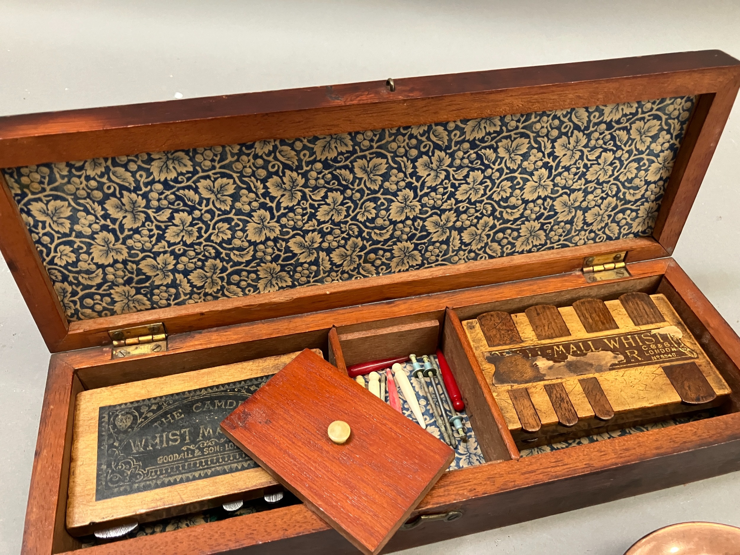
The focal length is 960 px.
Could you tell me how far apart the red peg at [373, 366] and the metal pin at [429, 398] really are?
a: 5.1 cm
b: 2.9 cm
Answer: b
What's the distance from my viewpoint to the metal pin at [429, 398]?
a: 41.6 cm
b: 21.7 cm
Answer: a
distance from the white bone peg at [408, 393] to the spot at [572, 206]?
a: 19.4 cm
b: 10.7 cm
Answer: b
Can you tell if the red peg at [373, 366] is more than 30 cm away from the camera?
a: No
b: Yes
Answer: b
